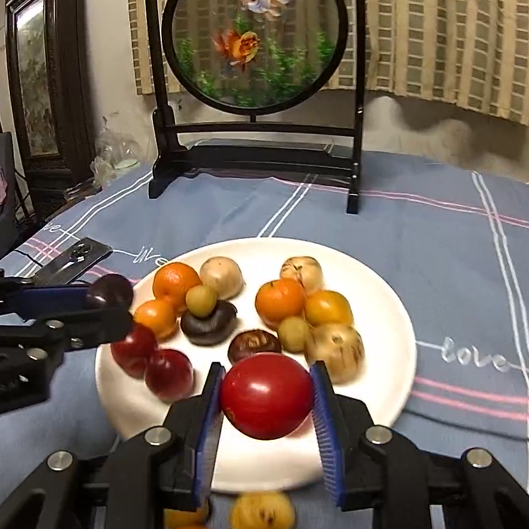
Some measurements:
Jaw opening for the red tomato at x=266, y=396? 30 mm
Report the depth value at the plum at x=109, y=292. 163 mm
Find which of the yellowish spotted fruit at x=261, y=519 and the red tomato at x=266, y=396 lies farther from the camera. the yellowish spotted fruit
